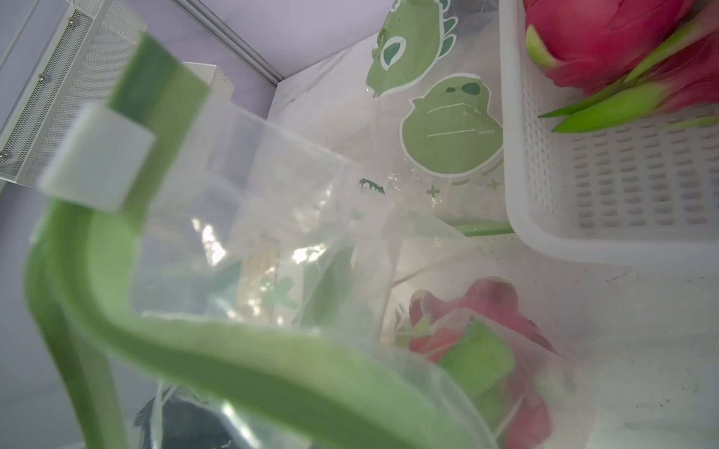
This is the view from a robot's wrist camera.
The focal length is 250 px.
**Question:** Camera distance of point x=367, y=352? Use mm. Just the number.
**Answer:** 103

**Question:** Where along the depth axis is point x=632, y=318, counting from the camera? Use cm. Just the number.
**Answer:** 21.5

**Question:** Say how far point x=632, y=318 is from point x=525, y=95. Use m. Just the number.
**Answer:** 0.196

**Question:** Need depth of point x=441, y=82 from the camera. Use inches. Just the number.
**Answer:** 10.9

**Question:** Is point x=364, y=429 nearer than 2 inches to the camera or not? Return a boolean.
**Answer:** False

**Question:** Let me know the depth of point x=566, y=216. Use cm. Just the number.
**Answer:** 25.0

